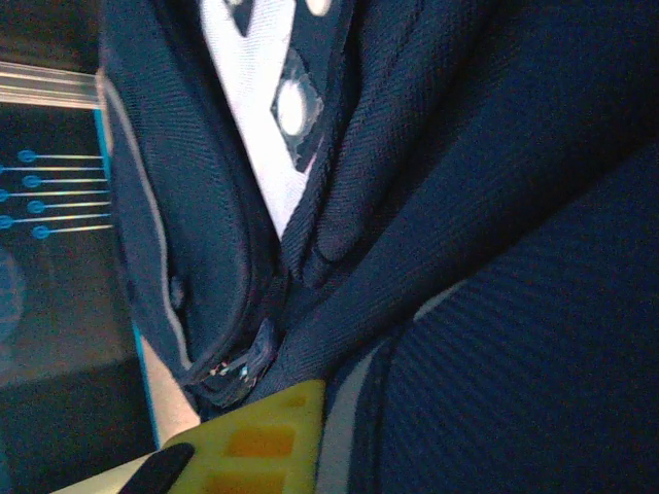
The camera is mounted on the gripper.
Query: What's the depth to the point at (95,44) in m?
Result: 0.546
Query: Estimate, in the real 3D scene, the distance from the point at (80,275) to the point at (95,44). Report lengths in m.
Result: 0.324
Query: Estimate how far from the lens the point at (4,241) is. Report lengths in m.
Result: 0.537
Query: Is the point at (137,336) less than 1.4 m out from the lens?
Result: Yes
